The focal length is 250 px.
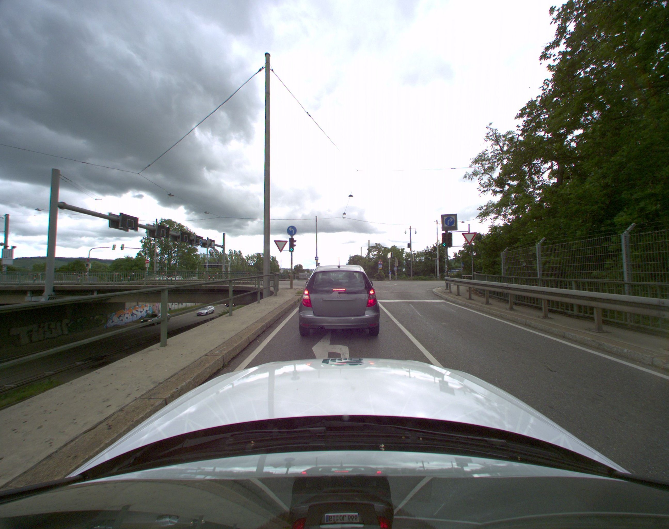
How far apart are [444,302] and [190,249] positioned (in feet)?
273

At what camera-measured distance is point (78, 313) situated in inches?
1275

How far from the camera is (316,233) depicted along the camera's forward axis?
46.8 meters

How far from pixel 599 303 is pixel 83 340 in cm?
4455

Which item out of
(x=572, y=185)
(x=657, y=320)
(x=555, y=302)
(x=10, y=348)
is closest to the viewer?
(x=657, y=320)

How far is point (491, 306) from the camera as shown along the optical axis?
855cm

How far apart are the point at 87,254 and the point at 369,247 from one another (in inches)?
2481

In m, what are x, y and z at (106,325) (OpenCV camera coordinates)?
(-33.81, 8.90, 36.34)

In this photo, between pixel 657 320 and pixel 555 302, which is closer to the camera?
pixel 657 320

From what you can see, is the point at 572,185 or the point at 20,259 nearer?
the point at 572,185

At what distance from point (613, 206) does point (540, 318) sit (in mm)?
10002

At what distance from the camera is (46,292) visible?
723 inches

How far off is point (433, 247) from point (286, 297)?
43.8 m

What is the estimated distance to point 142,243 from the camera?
229 ft

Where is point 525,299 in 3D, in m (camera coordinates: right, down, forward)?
(6.22, 1.19, 8.35)

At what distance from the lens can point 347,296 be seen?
17.1 ft

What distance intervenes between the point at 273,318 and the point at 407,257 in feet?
177

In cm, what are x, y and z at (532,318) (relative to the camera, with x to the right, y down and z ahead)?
(501, 141, 650)

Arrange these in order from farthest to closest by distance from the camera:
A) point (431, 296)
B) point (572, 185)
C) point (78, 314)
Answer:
point (78, 314) > point (431, 296) > point (572, 185)

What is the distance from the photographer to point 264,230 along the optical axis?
465 inches

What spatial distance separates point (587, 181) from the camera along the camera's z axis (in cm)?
801

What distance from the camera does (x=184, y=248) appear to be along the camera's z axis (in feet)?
256
